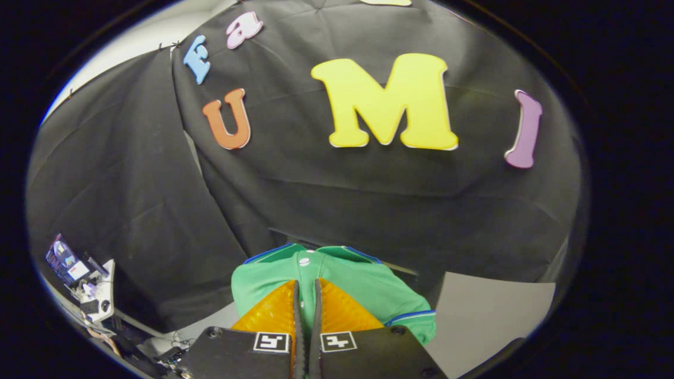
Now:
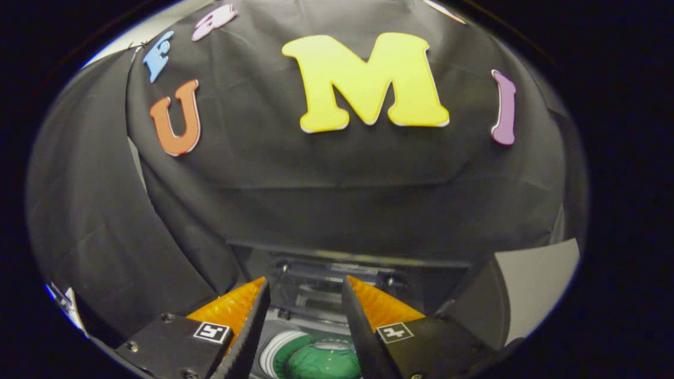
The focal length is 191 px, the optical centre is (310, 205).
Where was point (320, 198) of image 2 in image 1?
[345, 196]
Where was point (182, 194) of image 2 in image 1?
[234, 181]
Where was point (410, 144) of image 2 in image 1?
[420, 162]
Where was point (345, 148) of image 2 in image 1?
[366, 161]
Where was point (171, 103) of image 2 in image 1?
[221, 105]
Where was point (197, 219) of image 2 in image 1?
[245, 201]
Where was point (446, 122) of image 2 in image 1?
[454, 147]
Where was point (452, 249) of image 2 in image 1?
[454, 255]
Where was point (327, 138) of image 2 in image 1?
[351, 151]
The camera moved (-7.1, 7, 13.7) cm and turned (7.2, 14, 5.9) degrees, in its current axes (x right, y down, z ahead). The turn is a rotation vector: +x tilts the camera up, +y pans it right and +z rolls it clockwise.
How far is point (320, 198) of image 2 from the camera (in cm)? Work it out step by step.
Same point in image 1: (345, 196)
Lens distortion: small
Corrected for the turn = (345, 196) rotated by (-7.2, -14, -5.9) degrees = (298, 219)
Parallax in x = 298 - 320 = -22 px
Pixels from centre = 298 - 310 = -12 px
Depth = (focal length * move right - pixels from centre * move ahead) / parallax = (191 * (-7.1) - (-12) * 13.7) / (-22) = (-1356.1 - (-164.4)) / (-22) = -1191.7 / (-22) = 54.2 cm
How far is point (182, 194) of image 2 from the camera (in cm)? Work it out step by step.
Same point in image 1: (234, 181)
Lens distortion: too large to triangulate
Depth: about 68.7 cm
